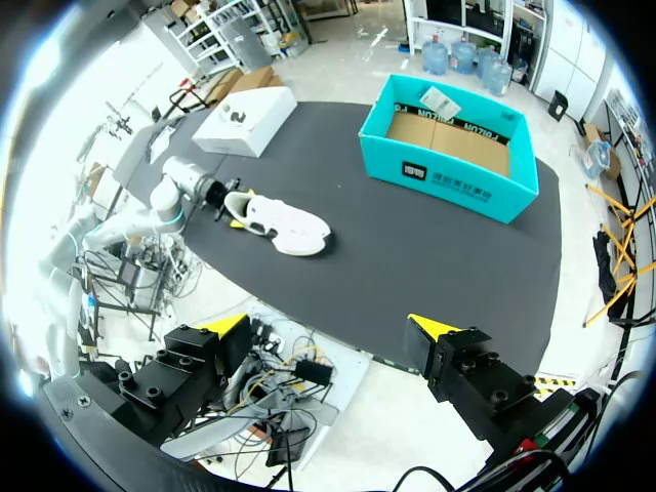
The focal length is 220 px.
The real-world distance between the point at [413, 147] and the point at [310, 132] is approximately 16 in.
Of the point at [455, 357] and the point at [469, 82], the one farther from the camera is the point at [469, 82].
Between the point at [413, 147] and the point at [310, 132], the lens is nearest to the point at [413, 147].
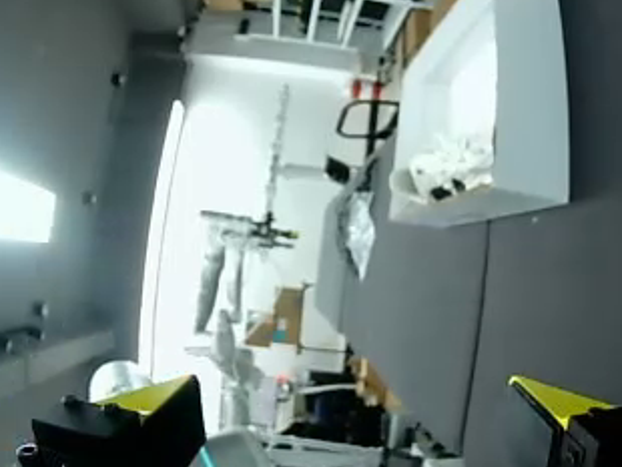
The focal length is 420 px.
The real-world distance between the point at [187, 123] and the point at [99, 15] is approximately 68 in.
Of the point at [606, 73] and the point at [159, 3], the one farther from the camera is the point at [159, 3].
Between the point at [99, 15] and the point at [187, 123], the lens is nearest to the point at [99, 15].
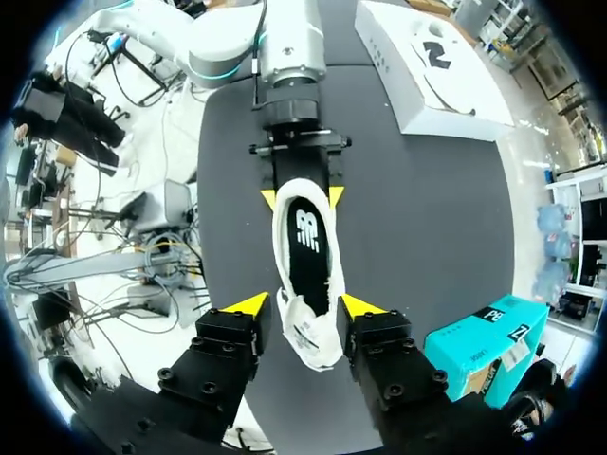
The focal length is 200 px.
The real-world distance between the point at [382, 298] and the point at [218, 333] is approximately 12 in.
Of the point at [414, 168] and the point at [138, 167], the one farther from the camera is the point at [138, 167].
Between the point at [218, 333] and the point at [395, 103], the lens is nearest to the point at [218, 333].
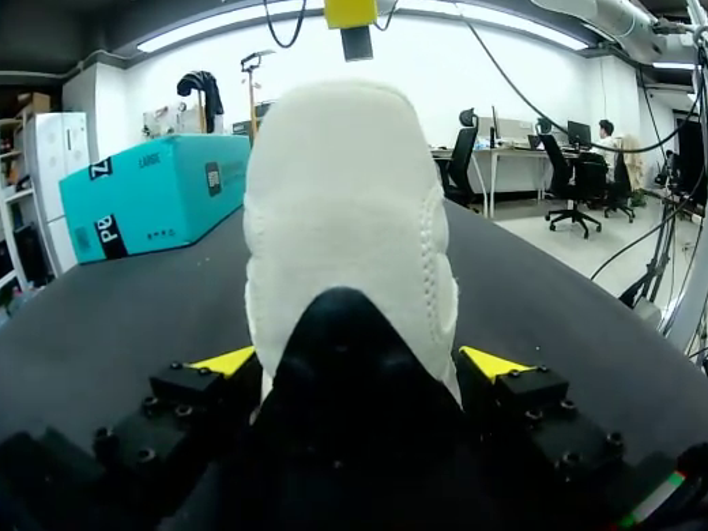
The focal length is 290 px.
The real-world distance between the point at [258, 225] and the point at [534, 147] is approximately 153 in.
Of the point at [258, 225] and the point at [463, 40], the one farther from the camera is the point at [463, 40].
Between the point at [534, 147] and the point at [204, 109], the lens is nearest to the point at [204, 109].
